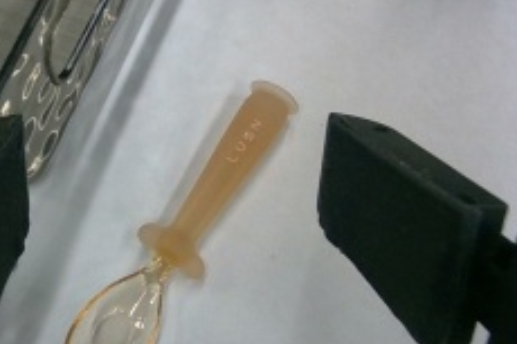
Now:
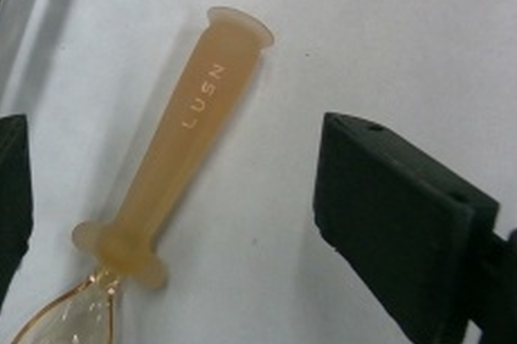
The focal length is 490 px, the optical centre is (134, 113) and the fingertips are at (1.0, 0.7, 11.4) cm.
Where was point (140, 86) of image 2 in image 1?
[196, 132]
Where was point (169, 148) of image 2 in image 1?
[216, 176]
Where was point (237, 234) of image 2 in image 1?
[259, 250]
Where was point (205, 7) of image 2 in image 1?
[249, 81]
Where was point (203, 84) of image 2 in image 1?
[245, 132]
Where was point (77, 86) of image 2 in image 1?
[149, 126]
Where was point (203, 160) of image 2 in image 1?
[238, 192]
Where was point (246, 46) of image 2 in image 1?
[278, 110]
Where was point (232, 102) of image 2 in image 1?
[263, 151]
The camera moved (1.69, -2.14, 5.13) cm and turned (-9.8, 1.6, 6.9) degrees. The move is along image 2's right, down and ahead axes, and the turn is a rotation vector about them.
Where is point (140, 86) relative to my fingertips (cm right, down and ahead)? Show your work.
Match in image 1: (196, 132)
Lens distortion: small
With the camera's turn undone = (196, 132) rotated by (9.8, -1.6, -6.9) degrees = (179, 41)
Disparity in y = 41 - 86 = -45 px
Pixels from centre = 41 - 113 = -72 px
Depth = (focal length × move down - pixels from centre × move ahead) / disparity = (490 × (-2.14) - (-72) × 5.13) / (-45) = (-1048.6 - (-369.36)) / (-45) = -679.24 / (-45) = 15.1 cm
Right of the camera = (x - centre x) × depth / focal length = (140 - 134) × 15.1 / 490 = 0.2 cm
Down from the camera = (y - centre y) × depth / focal length = (86 - 113) × 15.1 / 490 = -0.8 cm
From the fingertips = (right, down, depth) - fingertips = (0.2, -0.8, 15.1) - (1.0, 0.7, 11.4) = (-0.8, -1.5, 3.7) cm
Would closing now pinch that exact spot? no
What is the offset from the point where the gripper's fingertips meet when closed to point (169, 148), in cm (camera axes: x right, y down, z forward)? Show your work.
Match in image 1: (216, 176)
Lens distortion: small
With the camera's turn undone = (216, 176) rotated by (9.8, -1.6, -6.9) degrees = (203, 83)
Disparity in y = 83 - 148 = -65 px
Pixels from centre = 83 - 113 = -30 px
Depth = (focal length × move down - pixels from centre × move ahead) / disparity = (490 × (-2.14) - (-30) × 5.13) / (-65) = (-1048.6 - (-153.9)) / (-65) = -894.7 / (-65) = 13.8 cm
Right of the camera = (x - centre x) × depth / focal length = (169 - 134) × 13.8 / 490 = 1.0 cm
Down from the camera = (y - centre y) × depth / focal length = (148 - 113) × 13.8 / 490 = 1.0 cm
From the fingertips = (right, down, depth) - fingertips = (1.0, 1.0, 13.8) - (1.0, 0.7, 11.4) = (0.0, 0.3, 2.4) cm
Would closing now pinch that exact spot? no
